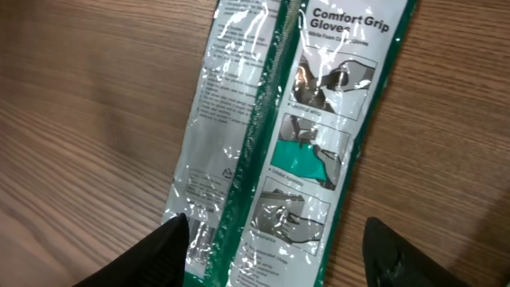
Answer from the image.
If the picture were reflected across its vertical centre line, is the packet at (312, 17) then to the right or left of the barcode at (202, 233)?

left

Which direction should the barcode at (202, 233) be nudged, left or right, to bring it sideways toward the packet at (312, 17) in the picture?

right

